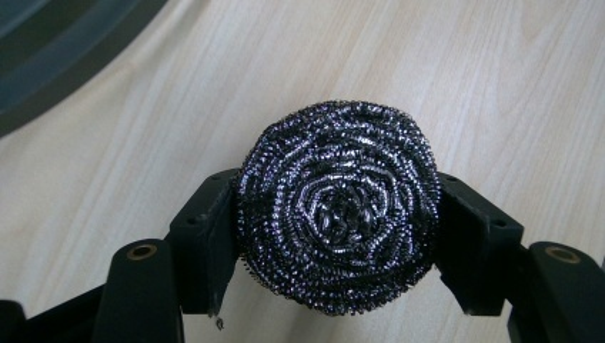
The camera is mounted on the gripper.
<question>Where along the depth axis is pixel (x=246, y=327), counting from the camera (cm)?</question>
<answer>about 12.9 cm</answer>
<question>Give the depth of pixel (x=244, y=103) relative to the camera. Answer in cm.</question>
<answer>about 14.0 cm</answer>
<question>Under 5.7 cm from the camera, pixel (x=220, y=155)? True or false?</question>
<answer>false</answer>
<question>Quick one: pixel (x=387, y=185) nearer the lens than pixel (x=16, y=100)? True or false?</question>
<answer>true</answer>
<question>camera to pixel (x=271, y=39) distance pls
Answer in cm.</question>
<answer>about 14.5 cm</answer>
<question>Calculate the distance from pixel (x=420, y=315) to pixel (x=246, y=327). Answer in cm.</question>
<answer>about 7.6 cm</answer>
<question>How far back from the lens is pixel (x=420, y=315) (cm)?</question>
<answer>about 13.5 cm</answer>
